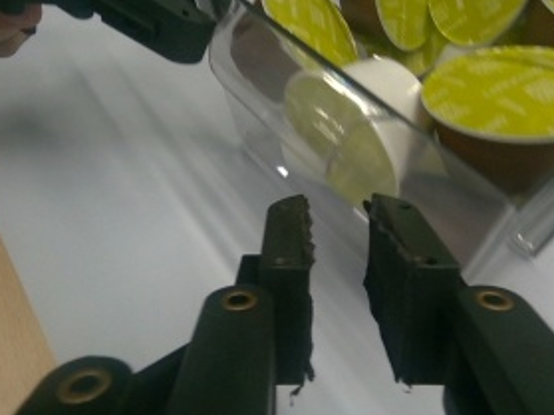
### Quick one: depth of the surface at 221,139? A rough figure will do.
Around 25 centimeters.

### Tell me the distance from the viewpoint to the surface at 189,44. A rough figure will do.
Around 17 centimeters.

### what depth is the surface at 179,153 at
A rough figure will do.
Around 25 centimeters.

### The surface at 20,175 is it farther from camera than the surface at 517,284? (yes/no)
Yes.

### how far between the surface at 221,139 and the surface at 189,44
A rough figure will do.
Around 8 centimeters.

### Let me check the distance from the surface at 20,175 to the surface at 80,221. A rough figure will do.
Around 6 centimeters.

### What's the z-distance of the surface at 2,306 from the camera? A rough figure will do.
Around 22 centimeters.

